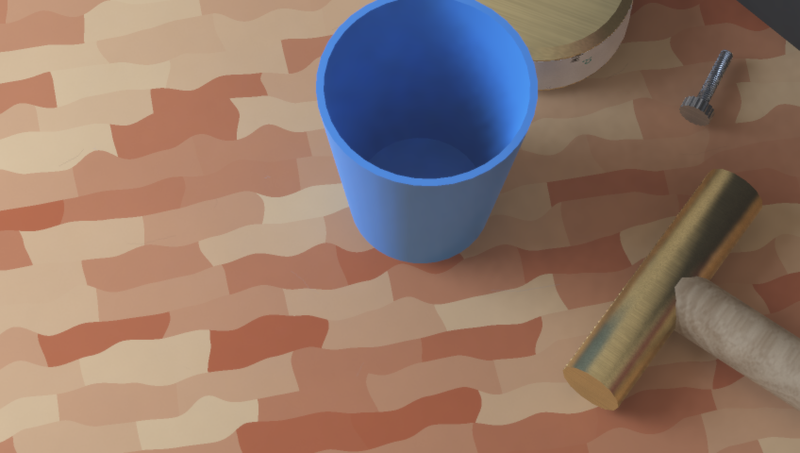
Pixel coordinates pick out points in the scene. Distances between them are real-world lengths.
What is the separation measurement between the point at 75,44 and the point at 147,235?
0.10 meters

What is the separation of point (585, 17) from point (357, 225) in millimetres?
131

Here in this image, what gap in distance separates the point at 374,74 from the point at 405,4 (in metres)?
0.04

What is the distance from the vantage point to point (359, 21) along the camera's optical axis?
91.8 centimetres

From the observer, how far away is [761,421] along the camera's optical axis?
956 mm

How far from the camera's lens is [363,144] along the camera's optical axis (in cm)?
98.4

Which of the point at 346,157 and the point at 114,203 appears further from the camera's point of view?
the point at 114,203

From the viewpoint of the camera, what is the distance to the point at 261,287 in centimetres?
97.7

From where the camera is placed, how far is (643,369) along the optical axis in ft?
3.11

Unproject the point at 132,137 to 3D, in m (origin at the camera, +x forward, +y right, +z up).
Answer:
(1.005, -0.115, 0.038)

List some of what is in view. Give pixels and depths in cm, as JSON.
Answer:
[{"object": "cup", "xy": [425, 120], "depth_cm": 99.2}, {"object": "bolt", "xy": [700, 104], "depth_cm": 100.1}]

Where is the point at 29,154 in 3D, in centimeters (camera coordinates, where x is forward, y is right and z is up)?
(100.1, -15.8, 3.1)

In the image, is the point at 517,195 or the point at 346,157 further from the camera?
the point at 517,195

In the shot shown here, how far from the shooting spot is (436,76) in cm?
96.5

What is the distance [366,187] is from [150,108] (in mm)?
143

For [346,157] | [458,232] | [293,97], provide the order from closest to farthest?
[346,157], [458,232], [293,97]

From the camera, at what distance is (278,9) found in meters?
1.03

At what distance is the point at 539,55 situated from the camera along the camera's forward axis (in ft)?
3.24
